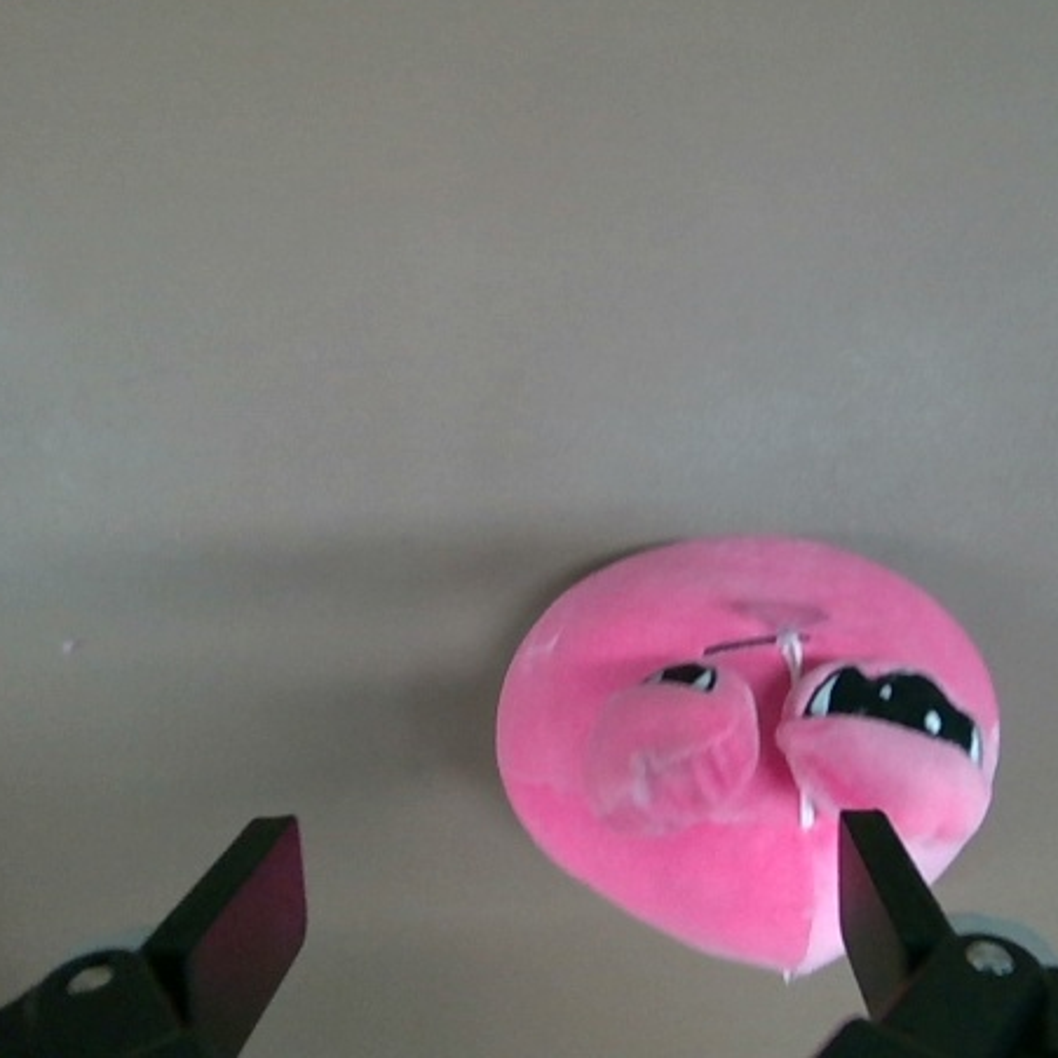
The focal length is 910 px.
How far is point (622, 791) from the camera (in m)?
0.23
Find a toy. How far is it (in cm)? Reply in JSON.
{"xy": [723, 693], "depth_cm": 24.1}
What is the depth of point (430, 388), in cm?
41.5
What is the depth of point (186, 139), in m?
0.41
